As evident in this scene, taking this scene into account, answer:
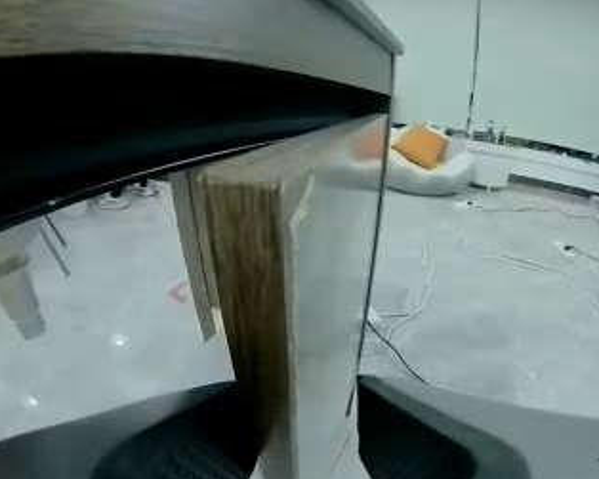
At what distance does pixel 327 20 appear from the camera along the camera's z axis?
5.86 inches

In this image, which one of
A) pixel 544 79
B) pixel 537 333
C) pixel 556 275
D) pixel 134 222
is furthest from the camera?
pixel 544 79

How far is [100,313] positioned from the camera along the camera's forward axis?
0.99m

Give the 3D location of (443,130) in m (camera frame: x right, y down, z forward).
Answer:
(1.784, -1.353, 3.231)

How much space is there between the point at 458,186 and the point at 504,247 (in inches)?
39.68

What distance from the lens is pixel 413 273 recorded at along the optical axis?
124.3 cm

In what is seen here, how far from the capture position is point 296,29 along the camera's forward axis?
127 millimetres

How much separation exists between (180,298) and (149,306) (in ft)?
0.41

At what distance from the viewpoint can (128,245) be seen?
1513 millimetres

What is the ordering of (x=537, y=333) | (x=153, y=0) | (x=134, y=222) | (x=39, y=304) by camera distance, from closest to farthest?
1. (x=153, y=0)
2. (x=537, y=333)
3. (x=39, y=304)
4. (x=134, y=222)

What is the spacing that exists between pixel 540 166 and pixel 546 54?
1.33 meters

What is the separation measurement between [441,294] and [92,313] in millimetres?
1401

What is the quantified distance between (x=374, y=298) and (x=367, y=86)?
94.8 cm

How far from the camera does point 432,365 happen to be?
780 mm

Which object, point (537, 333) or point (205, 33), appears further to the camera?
point (537, 333)

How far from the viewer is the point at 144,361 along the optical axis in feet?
2.63

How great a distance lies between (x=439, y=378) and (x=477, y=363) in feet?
0.50

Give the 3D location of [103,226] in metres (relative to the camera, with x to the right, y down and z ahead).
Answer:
(-1.331, -0.089, 1.759)

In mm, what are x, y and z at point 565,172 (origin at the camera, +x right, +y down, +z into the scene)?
(2939, -736, 2461)

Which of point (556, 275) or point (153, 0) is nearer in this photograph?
point (153, 0)

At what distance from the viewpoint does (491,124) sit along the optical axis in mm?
2592

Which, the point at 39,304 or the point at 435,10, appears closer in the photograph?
the point at 39,304

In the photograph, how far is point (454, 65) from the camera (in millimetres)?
2863
